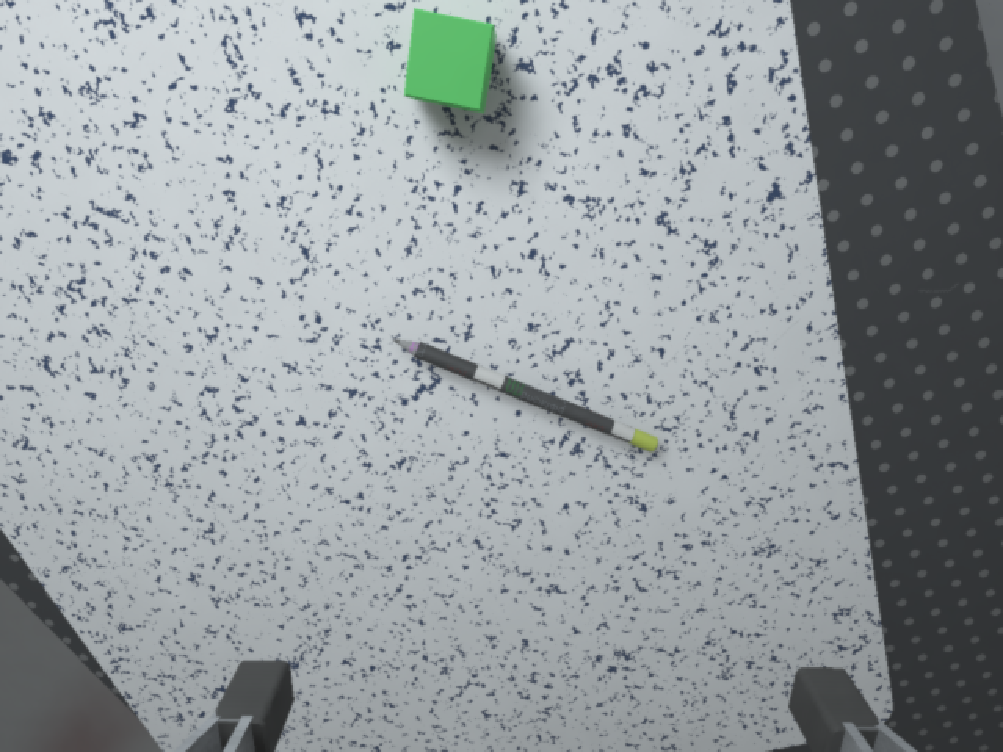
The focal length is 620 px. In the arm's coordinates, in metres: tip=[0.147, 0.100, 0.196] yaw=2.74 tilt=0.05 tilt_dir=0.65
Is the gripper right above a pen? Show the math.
Pen: pixel (528, 394)
Spot straight below the gripper: (528, 374)
Error right in the picture ≈ 0.001 m
Error up in the picture ≈ -0.006 m
Picture right, in the arm's axes = (cos(yaw), sin(yaw)) = (cos(2.74), sin(2.74)) = (-0.920, 0.391)
Picture up, in the arm's axes = (-sin(yaw), cos(yaw)) = (-0.391, -0.920)
Move = error right * picture right + error up * picture up = 0.001 * (-0.920, 0.391) + (-0.006) * (-0.391, -0.920) = (0.001, 0.006) m
Goal = tip + move = (0.147, 0.100) + (0.001, 0.006) = (0.148, 0.106) m
Distance to move = sqrt(0.001^2 + 0.006^2) = 0.006 m
Lined up (within 0.02 m)? 0.006 < 0.02, so yes
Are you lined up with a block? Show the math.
Block: pixel (450, 60)
Spot straight below the gripper: (528, 374)
Error right in the picture ≈ -0.031 m
Error up in the picture ≈ 0.126 m
Picture right, in the arm's axes = (cos(yaw), sin(yaw)) = (cos(2.74), sin(2.74)) = (-0.920, 0.391)
Picture up, in the arm's axes = (-sin(yaw), cos(yaw)) = (-0.391, -0.920)
Move = error right * picture right + error up * picture up = -0.031 * (-0.920, 0.391) + 0.126 * (-0.391, -0.920) = (-0.021, -0.128) m
Goal = tip + move = (0.147, 0.100) + (-0.021, -0.128) = (0.126, -0.028) m
Distance to move = sqrt((-0.021)^2 + (-0.128)^2) = 0.130 m
Lined up (within 0.02 m)? 0.130 >= 0.02, so no
